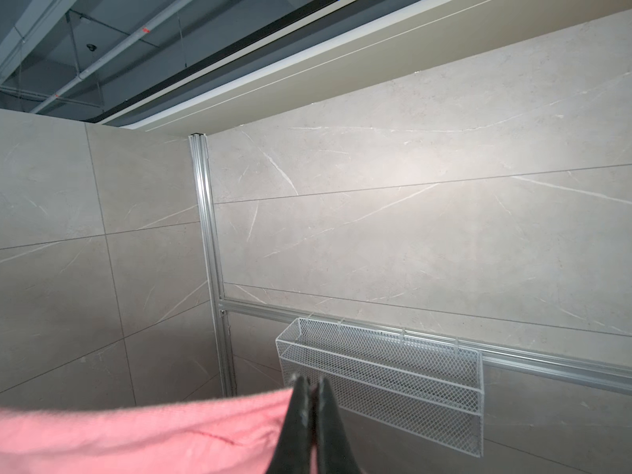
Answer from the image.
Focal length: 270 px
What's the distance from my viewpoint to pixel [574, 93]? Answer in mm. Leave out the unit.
408
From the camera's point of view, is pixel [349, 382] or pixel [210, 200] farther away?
pixel [210, 200]
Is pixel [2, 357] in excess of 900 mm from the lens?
No.
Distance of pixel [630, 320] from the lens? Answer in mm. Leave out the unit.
418
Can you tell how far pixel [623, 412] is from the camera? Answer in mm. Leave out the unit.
440
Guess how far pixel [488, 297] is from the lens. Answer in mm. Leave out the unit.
513
